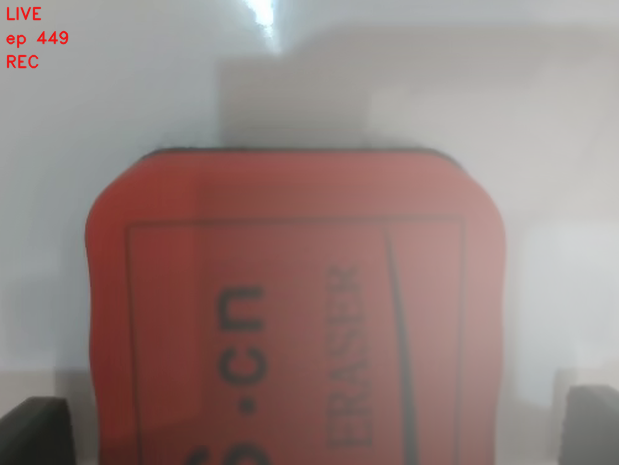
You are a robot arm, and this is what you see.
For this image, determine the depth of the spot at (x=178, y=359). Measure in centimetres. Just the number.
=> 9.4
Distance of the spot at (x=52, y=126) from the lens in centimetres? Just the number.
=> 10.7
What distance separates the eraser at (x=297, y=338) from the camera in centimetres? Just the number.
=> 9.4
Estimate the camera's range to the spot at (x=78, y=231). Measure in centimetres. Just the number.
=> 11.1
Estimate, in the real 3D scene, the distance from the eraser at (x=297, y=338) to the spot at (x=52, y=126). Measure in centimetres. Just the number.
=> 4.7
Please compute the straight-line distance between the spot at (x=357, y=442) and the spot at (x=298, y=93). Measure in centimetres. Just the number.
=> 4.9
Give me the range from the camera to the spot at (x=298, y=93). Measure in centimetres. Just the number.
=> 10.8
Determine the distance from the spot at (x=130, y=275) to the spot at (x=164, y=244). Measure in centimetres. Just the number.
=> 0.6
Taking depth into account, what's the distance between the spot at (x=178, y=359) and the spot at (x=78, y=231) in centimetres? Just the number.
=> 2.9
